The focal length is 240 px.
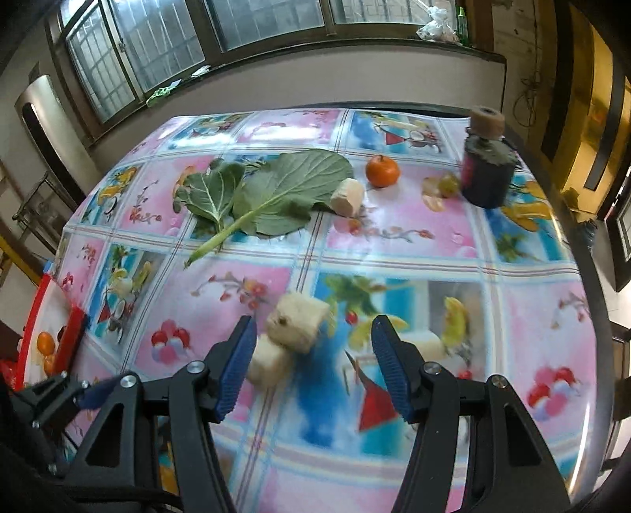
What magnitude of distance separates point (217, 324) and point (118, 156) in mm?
1875

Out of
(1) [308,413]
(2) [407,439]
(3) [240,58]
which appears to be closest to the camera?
(2) [407,439]

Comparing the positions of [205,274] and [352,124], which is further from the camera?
[352,124]

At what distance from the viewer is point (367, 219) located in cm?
20.2

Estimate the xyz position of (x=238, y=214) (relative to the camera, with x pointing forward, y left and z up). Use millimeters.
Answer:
(225, 72, 44)

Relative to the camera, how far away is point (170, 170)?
11.03 inches

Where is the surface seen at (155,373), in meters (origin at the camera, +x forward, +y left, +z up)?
(0.150, 0.127, -0.092)

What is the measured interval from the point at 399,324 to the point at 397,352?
0.209 feet

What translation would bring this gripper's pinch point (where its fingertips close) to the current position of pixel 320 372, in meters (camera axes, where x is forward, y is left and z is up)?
(0.008, -0.003, -0.032)

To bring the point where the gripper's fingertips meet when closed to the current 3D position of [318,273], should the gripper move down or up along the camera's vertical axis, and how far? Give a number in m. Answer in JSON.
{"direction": "up", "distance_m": 0.027}

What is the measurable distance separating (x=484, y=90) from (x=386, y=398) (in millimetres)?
1193

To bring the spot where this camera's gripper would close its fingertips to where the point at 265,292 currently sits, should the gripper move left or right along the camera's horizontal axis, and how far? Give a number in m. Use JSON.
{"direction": "left", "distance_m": 0.037}

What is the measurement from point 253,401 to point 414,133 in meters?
0.33

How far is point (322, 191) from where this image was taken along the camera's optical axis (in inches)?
8.79

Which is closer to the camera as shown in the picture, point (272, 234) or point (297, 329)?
point (297, 329)

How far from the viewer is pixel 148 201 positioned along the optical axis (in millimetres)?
263

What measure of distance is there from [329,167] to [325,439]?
0.24 metres

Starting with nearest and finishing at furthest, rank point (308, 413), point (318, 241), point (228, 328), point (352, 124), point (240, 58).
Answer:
point (308, 413) < point (228, 328) < point (318, 241) < point (352, 124) < point (240, 58)

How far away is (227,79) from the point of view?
0.84m

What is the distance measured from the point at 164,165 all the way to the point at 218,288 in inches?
9.32

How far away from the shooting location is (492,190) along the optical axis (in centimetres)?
16.7

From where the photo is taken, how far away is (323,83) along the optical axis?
0.82m

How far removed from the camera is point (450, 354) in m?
0.12

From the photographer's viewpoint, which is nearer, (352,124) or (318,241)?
(318,241)

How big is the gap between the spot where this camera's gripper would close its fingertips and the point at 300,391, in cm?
4.4

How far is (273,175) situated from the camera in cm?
24.5

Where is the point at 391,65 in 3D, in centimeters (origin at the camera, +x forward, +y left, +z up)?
(70.3, -31.5, 78.0)
